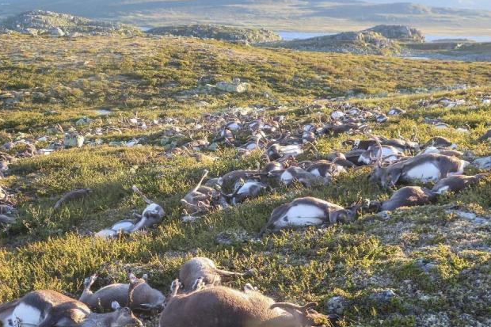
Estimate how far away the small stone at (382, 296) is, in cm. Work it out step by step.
Endpoints: (370, 298), (395, 293)
Physical size ≈ 24.9 cm
Size in the image = √((395 - 370)² + (298 - 293)²) = 25 px
Focal length ≈ 450 px
Depth = focal length × physical size / size in the image = 450 × 24.9 / 25 = 448.2 cm
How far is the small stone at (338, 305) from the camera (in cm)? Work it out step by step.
Endpoints: (326, 303), (347, 303)
Physical size ≈ 21.0 cm
Size in the image = 347 - 326 = 21 px
Depth = focal length × physical size / size in the image = 450 × 21.0 / 21 = 450.0 cm
